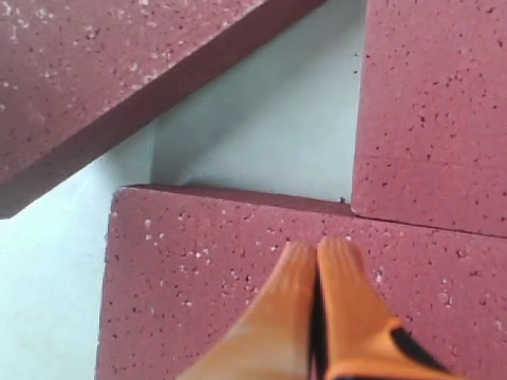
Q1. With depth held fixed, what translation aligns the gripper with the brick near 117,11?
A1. 9.0 centimetres to the left; 4.4 centimetres up

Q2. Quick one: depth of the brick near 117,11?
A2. 23.8 centimetres

